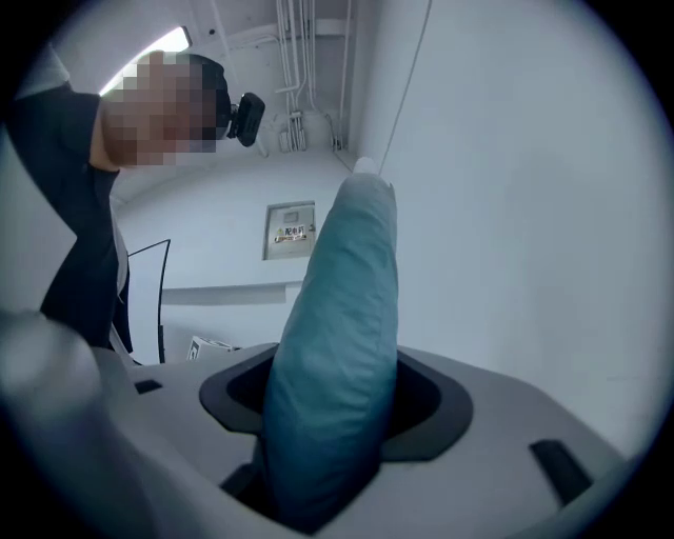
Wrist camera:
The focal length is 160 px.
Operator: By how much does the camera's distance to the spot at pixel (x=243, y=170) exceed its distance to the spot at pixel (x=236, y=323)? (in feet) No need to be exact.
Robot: 1 foot
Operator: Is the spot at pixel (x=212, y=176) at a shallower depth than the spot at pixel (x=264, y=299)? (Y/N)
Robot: N
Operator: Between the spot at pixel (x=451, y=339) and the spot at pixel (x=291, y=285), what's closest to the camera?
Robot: the spot at pixel (x=451, y=339)
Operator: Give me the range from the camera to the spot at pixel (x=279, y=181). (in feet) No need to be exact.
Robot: 5 feet
